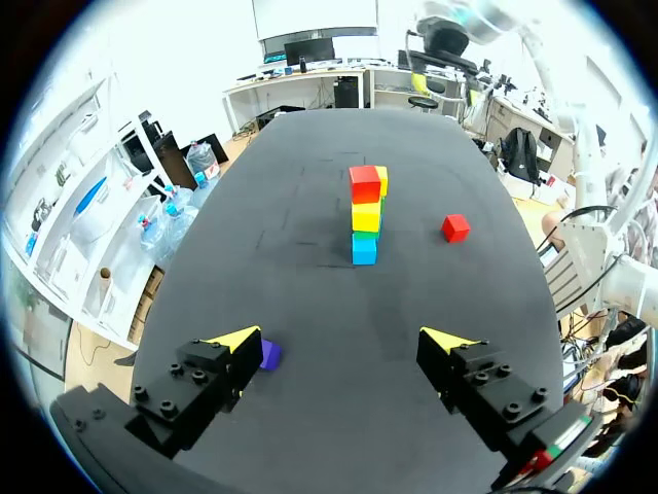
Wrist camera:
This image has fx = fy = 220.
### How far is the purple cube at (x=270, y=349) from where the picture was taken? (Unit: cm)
~20.4 centimetres

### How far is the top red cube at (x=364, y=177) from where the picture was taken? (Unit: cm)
~21.4 centimetres

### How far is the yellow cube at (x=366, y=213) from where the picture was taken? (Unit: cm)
~22.8 centimetres

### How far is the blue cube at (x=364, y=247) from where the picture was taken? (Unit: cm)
~27.2 centimetres

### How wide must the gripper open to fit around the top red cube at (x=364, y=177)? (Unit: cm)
~3.0 centimetres

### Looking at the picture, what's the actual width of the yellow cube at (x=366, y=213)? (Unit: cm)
~3.0 centimetres

